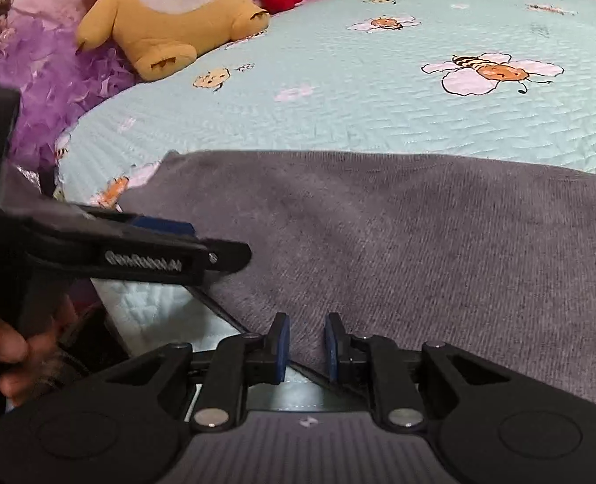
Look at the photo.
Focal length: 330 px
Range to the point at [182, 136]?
roughly 39.0 centimetres
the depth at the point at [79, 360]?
roughly 20.9 centimetres
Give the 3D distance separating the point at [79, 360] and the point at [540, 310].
roughly 30.6 centimetres
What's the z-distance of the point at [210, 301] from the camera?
roughly 19.6 centimetres
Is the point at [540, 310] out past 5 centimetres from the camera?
yes
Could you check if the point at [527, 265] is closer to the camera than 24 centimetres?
yes
